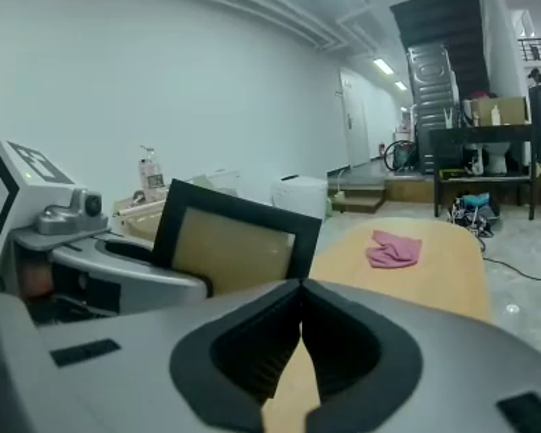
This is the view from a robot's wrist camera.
Out of the spot at pixel (x=262, y=215) and the table near (x=420, y=275), which is closer in? Answer in a sentence. Answer: The spot at pixel (x=262, y=215) is nearer.
In terms of distance from the camera, by what margin does the spot at pixel (x=260, y=139) exceed the tan panel near (x=223, y=245)? Report lengths in meters. Tell me briefly. Answer: Estimated 1.99 m.
i need the depth for the pink cloth near (x=394, y=250)
Report lengths in meters. Answer in a sentence. Answer: It's 0.55 m away.
So how far away from us is the spot at pixel (x=324, y=83) in this picture? Report lengths in meters. Answer in a sentence. Answer: It's about 2.88 m away.
For this image, is the spot at pixel (x=228, y=22) less than 1.1 m away from the camera? Reply YES or NO. Answer: NO
How far does the pink cloth near (x=394, y=250) sit from the table near (x=420, y=275)? Report lengths in meters. Tell me briefly. Answer: approx 0.12 m
Tell me how far into the scene the spot at pixel (x=315, y=91) sits, measured from the camera. Report lengths in meters. Answer in a sentence. Answer: It's roughly 2.73 m from the lens.
